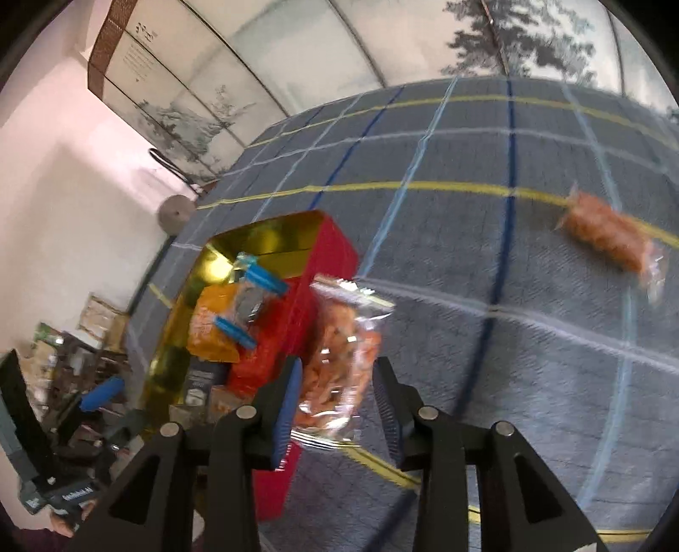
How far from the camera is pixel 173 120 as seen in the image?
1.24 metres

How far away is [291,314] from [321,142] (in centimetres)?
35.0

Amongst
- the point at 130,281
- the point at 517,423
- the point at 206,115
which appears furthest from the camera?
the point at 130,281

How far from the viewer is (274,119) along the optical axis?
1.10 m

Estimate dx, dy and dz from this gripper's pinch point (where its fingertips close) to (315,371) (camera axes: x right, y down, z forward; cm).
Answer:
(-1.2, 0.7, 1.2)

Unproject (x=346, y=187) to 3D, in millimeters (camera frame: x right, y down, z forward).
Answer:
(13, -119, 274)

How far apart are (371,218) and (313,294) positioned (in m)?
0.11

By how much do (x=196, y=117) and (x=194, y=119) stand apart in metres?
0.03

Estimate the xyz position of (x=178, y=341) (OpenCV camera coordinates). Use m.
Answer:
(-0.171, 0.052, 0.246)

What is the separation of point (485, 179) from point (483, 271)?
3.85 inches

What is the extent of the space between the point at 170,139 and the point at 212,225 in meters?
1.79

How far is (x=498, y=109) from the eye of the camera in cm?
22.0

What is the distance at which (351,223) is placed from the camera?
0.786 feet

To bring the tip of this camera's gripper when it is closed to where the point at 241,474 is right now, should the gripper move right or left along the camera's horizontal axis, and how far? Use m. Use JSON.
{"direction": "left", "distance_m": 0.024}

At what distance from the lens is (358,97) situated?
43.8cm

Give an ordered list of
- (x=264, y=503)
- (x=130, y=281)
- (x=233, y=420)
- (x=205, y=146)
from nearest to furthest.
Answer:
(x=233, y=420) → (x=264, y=503) → (x=205, y=146) → (x=130, y=281)

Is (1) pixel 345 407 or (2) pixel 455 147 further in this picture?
(2) pixel 455 147

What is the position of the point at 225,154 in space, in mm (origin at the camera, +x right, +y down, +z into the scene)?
(-757, -963, 1511)

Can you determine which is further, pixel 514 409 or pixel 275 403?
pixel 514 409

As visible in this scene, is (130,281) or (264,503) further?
(130,281)

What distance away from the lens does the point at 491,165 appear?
18.8cm

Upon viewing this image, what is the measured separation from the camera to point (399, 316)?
169 millimetres

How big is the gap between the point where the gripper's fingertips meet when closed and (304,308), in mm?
43

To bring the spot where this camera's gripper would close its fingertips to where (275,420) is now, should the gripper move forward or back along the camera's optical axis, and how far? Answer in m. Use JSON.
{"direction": "back", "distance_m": 0.054}

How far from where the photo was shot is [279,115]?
1.07m

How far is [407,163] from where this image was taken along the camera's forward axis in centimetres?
24.5

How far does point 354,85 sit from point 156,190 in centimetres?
259.5
